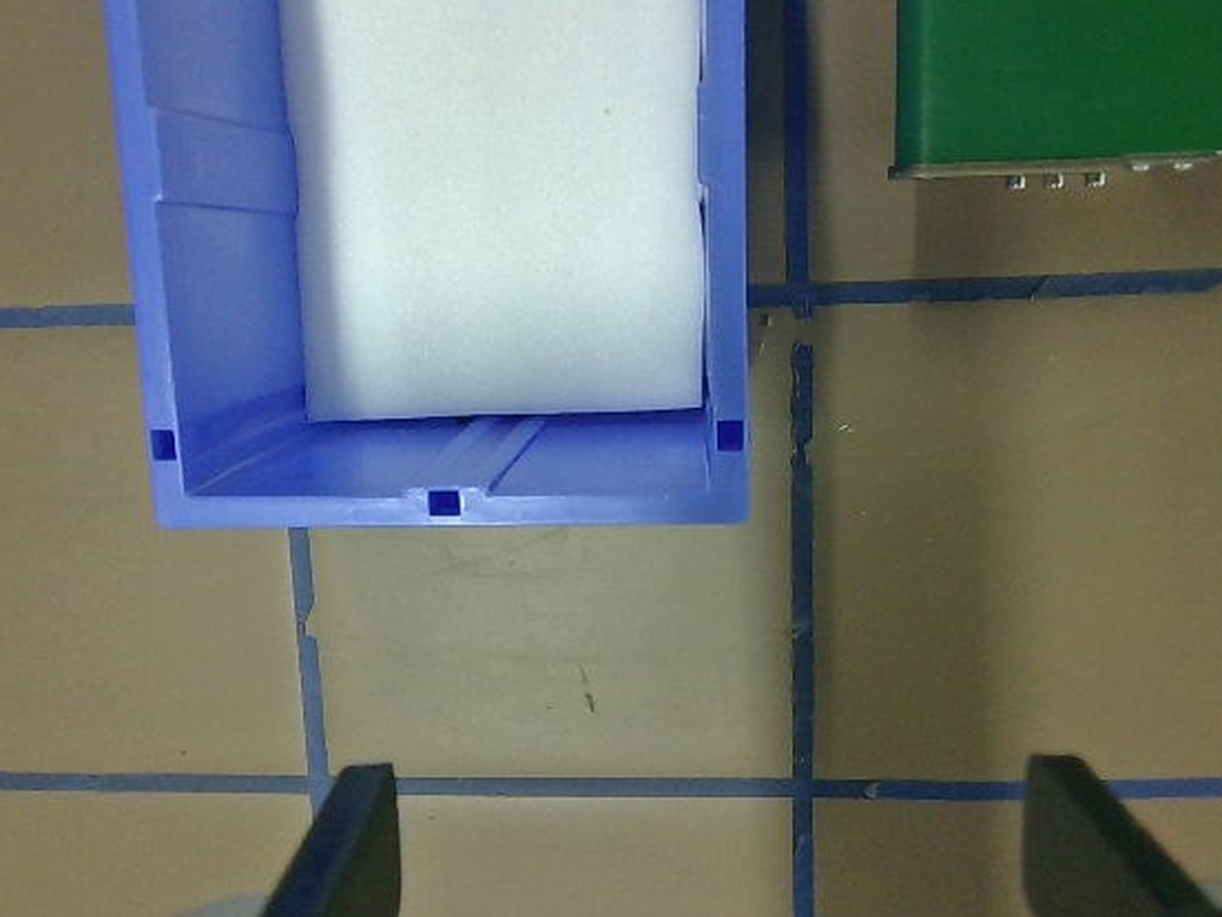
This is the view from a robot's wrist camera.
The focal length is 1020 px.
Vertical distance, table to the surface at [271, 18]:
3.8cm
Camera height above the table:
46.1cm
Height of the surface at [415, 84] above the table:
3.2cm
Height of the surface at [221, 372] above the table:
10.3cm
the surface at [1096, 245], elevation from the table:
0.0cm
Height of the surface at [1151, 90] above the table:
6.7cm
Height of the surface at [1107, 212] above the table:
0.0cm
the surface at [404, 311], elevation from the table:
3.5cm
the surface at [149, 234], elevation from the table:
13.6cm
